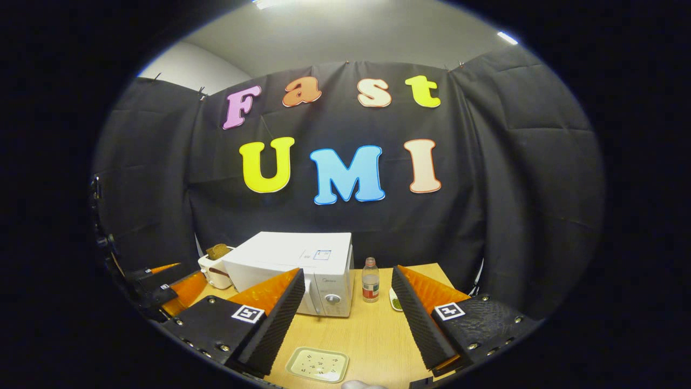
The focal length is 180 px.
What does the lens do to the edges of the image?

The fisheye lens leaves a dark, rounded border around the view.

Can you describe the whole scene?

A wide-angle view shows a light wooden table with several household items on it, framed by the black and orange jaws of a gripper. Behind the table hangs a dark curtain decorated with big colourful letters.

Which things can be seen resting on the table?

A white microwave, a clear bottle with a reddish cap and a pale patterned tray are among the things on the table.

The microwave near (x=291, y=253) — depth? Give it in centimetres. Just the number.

49.5

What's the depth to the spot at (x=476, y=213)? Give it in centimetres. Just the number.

70.9

